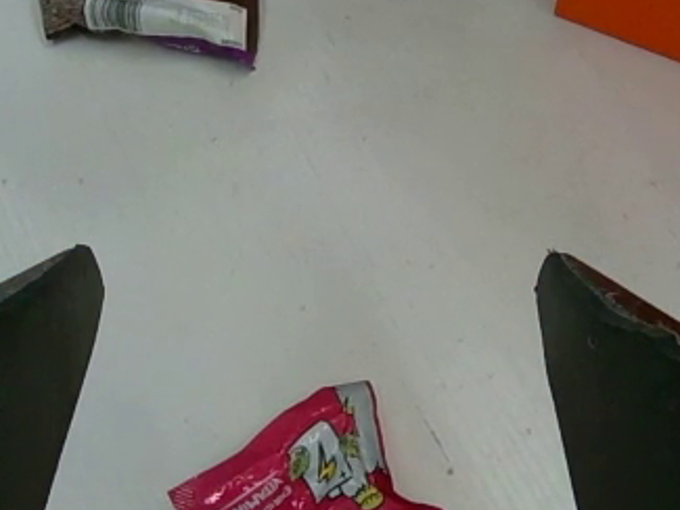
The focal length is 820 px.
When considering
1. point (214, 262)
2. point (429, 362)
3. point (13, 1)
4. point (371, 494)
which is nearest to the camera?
point (371, 494)

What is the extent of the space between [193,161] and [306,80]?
0.224 feet

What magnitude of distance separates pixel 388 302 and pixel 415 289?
0.042ft

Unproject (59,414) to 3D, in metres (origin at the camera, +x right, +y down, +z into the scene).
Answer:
(-0.044, 0.025, 0.133)

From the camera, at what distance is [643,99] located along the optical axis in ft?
1.247

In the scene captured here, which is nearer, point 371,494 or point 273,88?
point 371,494

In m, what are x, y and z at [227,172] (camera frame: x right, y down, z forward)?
(-0.053, -0.039, 0.384)

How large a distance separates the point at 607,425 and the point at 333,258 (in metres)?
0.255

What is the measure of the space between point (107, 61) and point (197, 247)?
0.117 metres

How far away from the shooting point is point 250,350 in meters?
0.352

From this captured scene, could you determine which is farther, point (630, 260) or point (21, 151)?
point (21, 151)

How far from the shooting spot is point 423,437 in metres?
0.333

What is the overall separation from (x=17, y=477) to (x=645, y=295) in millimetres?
288

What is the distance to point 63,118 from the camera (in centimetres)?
40.2

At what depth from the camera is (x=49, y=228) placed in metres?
0.380

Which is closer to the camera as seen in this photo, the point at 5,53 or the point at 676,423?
the point at 676,423

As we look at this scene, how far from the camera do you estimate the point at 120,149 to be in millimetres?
393

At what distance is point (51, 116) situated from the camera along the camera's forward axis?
40.3cm

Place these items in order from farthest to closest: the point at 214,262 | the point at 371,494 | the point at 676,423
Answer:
the point at 214,262 > the point at 371,494 > the point at 676,423

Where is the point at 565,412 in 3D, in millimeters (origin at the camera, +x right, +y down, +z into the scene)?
(37, 26, 136)

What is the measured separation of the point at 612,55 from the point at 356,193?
0.471 feet

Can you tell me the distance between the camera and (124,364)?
1.161 ft

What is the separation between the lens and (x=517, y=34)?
1.307 feet
